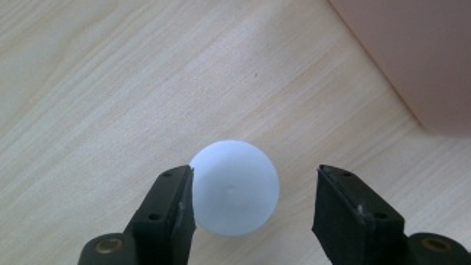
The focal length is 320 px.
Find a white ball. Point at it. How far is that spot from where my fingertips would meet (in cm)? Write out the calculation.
Where the fingertips would meet: pixel (253, 188), depth ≈ 11.2 cm
White ball: pixel (236, 187), depth ≈ 12.9 cm
Forward = object depth - fingertip depth = 12.9 - 11.2 = 1.7 cm
Right of the fingertips ≈ -0.5 cm
Down from the fingertips ≈ 0.0 cm
Distance = √(forward² + right² + down²) = √(1.7² + (-0.5)² + 0.0²) = 1.8 cm
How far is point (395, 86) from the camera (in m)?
0.174
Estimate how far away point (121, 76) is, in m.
0.179
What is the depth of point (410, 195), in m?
0.184
